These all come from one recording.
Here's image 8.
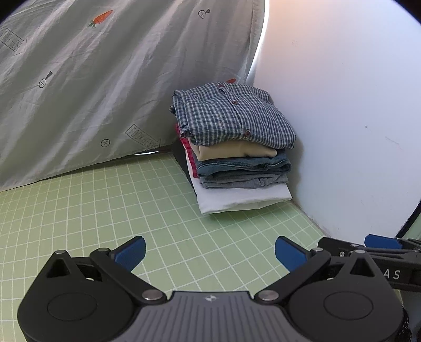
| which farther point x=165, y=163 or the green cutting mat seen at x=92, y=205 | point x=165, y=163 |
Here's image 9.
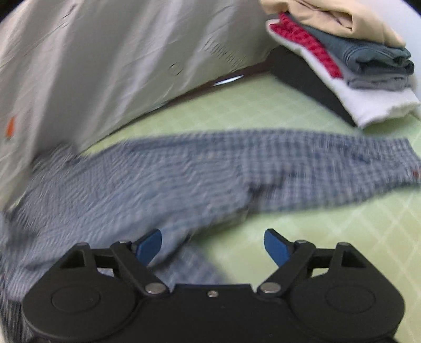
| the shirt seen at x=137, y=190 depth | 9.3 in |
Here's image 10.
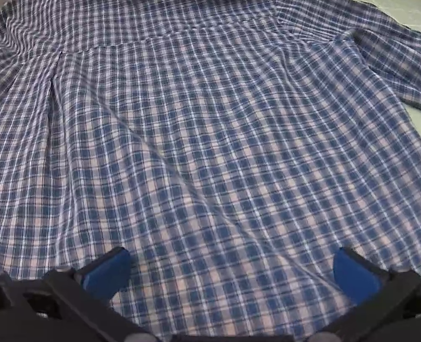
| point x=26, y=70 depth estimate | 9.9 in |
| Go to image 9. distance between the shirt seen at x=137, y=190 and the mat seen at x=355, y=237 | 10.0 in |
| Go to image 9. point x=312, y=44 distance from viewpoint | 9.4 in |
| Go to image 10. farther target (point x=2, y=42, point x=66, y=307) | point x=2, y=42 |
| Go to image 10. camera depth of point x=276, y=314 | 5.1 in |
